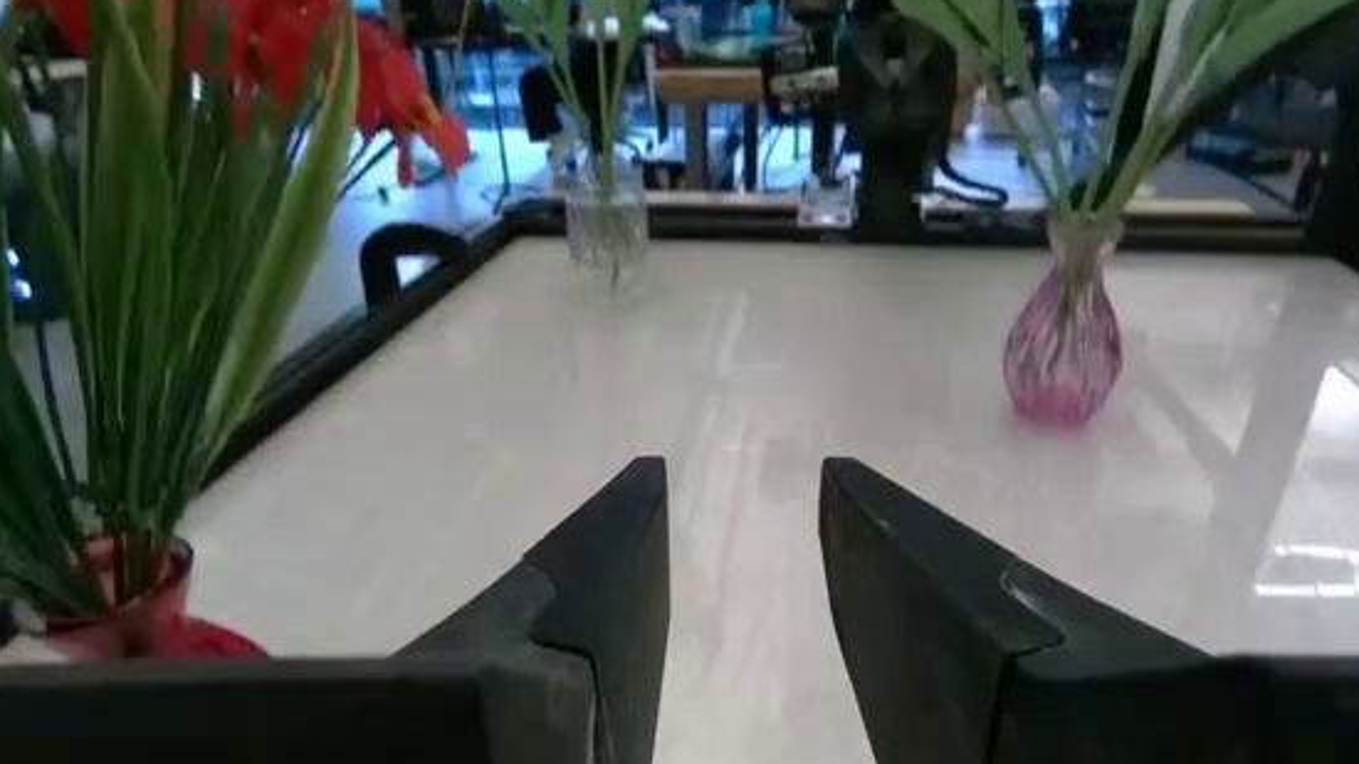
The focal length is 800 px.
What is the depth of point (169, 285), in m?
0.177
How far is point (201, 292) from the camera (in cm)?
18.1
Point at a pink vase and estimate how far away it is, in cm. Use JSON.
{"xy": [1066, 342], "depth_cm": 42.0}
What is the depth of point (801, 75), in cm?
57.2
